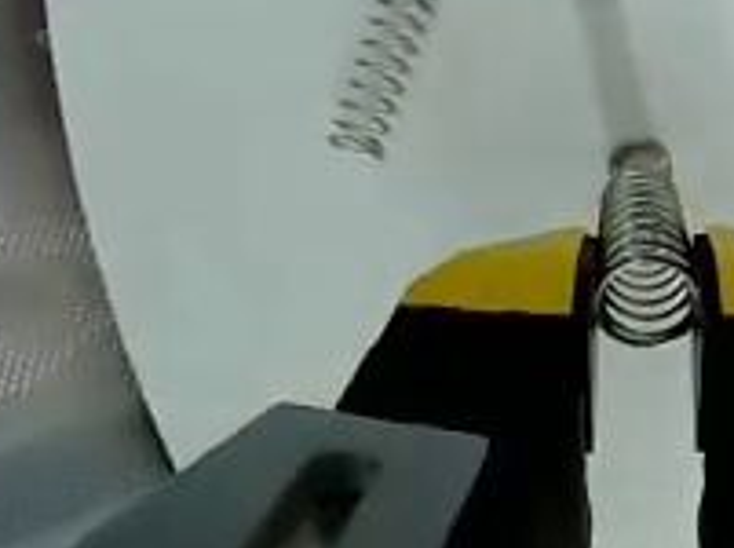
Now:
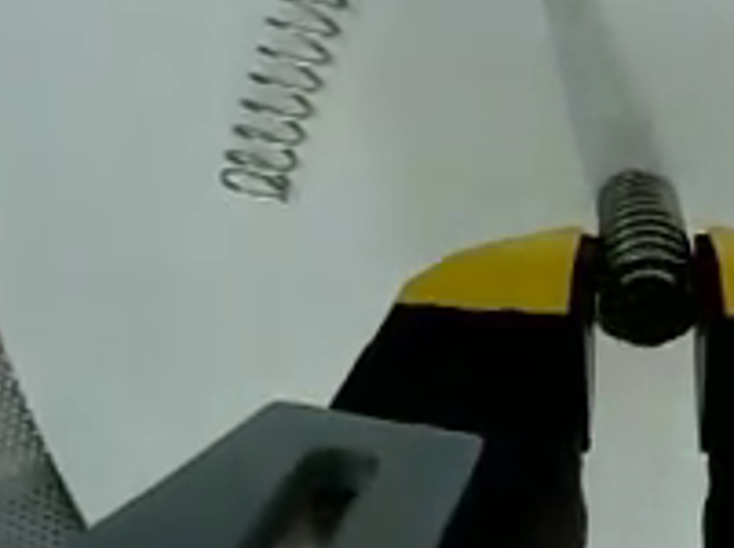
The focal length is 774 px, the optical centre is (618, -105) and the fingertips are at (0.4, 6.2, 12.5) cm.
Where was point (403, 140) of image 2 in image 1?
[473, 113]
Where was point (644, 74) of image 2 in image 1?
[659, 78]
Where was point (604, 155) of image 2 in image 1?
[620, 145]
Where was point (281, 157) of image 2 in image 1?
[376, 125]
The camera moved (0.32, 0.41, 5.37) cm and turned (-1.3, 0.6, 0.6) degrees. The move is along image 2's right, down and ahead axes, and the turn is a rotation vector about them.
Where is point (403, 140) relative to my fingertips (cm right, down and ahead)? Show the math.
In image 1: (473, 113)
Lens distortion: too large to triangulate
Estimated depth: about 15.3 cm
Right of the camera: about -4.5 cm
Down from the camera: about 5.2 cm
From the fingertips = (right, down, depth) - fingertips = (-4.5, 5.2, 15.3) - (0.4, 6.2, 12.5) = (-4.9, -1.0, 2.8) cm
Between the fingers? no
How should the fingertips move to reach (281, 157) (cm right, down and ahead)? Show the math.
In image 1: (376, 125)
Lens distortion: too large to triangulate
Estimated depth: about 15.2 cm
Right of the camera: about -7.4 cm
Down from the camera: about 5.8 cm
From the fingertips = (right, down, depth) - fingertips = (-7.4, 5.8, 15.2) - (0.4, 6.2, 12.5) = (-7.8, -0.4, 2.7) cm
Between the fingers? no
